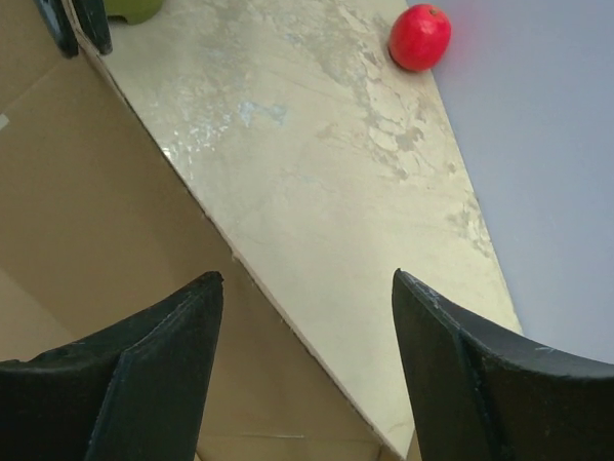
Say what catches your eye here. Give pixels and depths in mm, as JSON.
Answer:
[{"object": "red ball", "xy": [420, 37], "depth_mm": 498}]

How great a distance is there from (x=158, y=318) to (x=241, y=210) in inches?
12.91

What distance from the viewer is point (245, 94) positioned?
460 millimetres

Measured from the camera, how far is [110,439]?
0.067 metres

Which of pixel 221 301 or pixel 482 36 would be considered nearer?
pixel 221 301

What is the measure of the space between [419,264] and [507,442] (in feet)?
1.388

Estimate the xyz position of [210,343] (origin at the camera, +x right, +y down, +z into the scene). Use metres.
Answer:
(-0.031, 0.037, 0.131)

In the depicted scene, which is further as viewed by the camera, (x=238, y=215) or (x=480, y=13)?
(x=480, y=13)

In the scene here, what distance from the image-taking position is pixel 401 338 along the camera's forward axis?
0.133 m

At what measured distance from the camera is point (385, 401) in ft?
1.366

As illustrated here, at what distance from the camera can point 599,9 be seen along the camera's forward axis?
0.370 metres

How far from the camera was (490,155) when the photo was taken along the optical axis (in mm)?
506

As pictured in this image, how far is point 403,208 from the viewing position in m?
0.490

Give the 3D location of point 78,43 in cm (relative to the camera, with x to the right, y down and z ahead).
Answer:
(-6.7, -5.5, 11.7)

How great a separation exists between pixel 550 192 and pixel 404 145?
177mm

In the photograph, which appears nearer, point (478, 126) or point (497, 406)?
point (497, 406)

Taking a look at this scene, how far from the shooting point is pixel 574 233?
425mm

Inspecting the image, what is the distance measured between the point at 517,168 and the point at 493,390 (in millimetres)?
473
